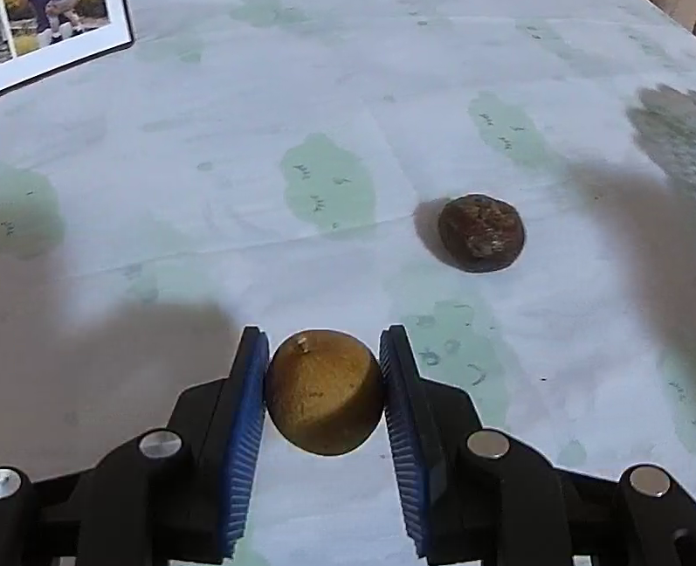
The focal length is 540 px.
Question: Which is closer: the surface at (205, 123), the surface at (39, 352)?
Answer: the surface at (39, 352)

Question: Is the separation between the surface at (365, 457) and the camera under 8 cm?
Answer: no

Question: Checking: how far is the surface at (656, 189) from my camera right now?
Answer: 29.2 cm

